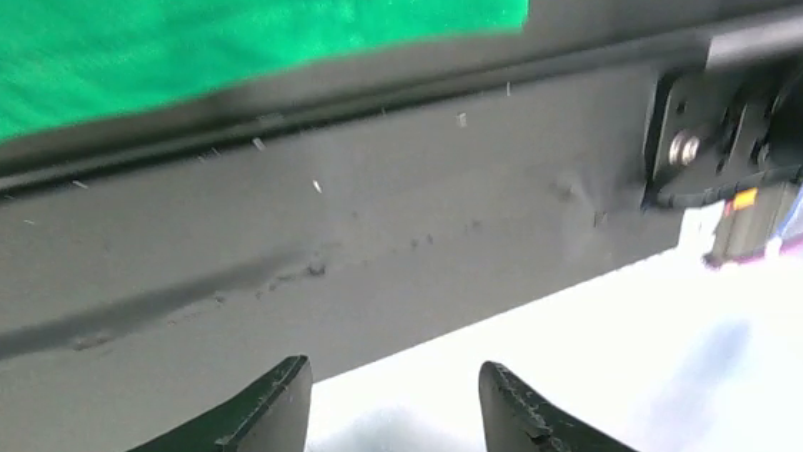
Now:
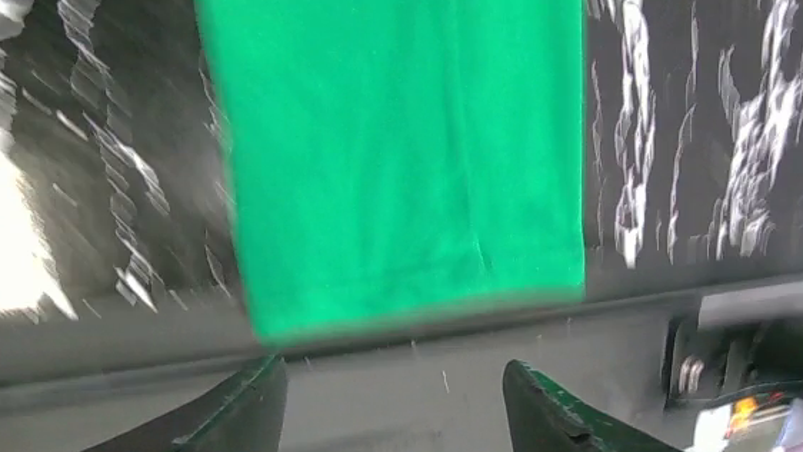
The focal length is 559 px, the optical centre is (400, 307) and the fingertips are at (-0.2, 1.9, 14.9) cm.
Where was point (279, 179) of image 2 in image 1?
out of view
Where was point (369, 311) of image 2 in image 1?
[164, 93]
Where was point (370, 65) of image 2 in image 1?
out of view
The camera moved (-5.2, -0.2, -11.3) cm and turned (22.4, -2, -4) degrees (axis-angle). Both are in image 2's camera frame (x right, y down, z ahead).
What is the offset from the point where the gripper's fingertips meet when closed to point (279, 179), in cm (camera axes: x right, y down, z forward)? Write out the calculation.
Same point in image 1: out of view, so can't triangulate
Depth ~ 27.3 cm
Right of the camera = (x - centre x) * depth / focal length = (279 - 400) * 27.3 / 559 = -5.9 cm
Down from the camera = (y - centre y) * depth / focal length = (179 - 307) * 27.3 / 559 = -6.3 cm
From the fingertips = (right, down, depth) - fingertips = (-5.9, -6.3, 27.3) - (-0.2, 1.9, 14.9) = (-5.7, -8.2, 12.4) cm
Between the fingers? no
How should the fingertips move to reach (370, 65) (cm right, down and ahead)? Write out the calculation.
Same point in image 1: out of view, so can't triangulate
Depth ~ 27.7 cm
Right of the camera = (x - centre x) * depth / focal length = (370 - 400) * 27.7 / 559 = -1.5 cm
Down from the camera = (y - centre y) * depth / focal length = (65 - 307) * 27.7 / 559 = -12.0 cm
From the fingertips = (right, down, depth) - fingertips = (-1.5, -12.0, 27.7) - (-0.2, 1.9, 14.9) = (-1.3, -13.9, 12.8) cm
Between the fingers? no
